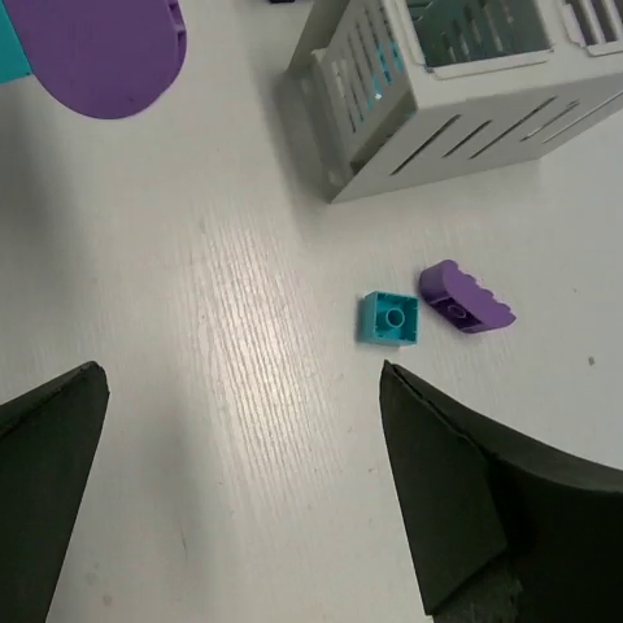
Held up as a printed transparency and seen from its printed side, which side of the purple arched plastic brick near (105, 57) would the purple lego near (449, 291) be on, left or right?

right

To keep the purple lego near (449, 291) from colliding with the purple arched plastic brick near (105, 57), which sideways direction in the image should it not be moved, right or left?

left

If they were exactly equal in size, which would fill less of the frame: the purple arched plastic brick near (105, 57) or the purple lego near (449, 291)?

the purple lego

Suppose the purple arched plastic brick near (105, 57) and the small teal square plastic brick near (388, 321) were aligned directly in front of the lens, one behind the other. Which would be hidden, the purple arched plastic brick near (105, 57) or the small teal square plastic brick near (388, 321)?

the small teal square plastic brick

